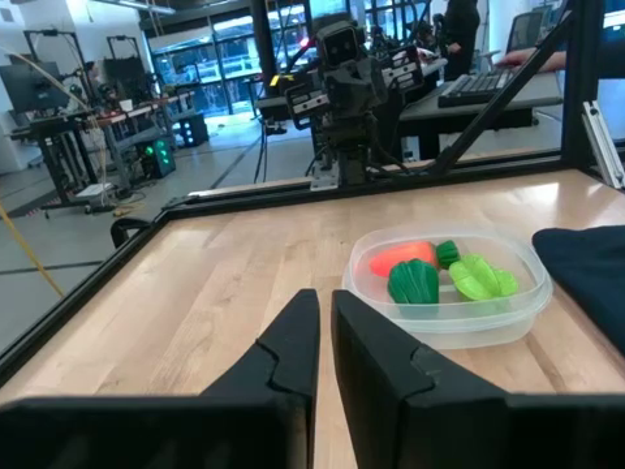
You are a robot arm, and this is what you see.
**pixel (495,356) further than 20 cm from cam
[1] No
[2] Yes**
2

**Compare pixel (39,226) with pixel (603,263): which one is closer to the camera?
[1] pixel (603,263)
[2] pixel (39,226)**
1

**Which one is deeper in the image, pixel (240,265) or pixel (233,128)?
[1] pixel (233,128)
[2] pixel (240,265)**
1

**Tell me the distance from the viewpoint to pixel (163,128).
[1] 476 cm
[2] 311 cm**
1

**Is the gap between the camera and pixel (354,98) smaller than 25 cm?
[1] Yes
[2] No**
2

**Estimate the true distance between pixel (354,98) and pixel (603,263).
[1] 17 cm
[2] 32 cm**
2

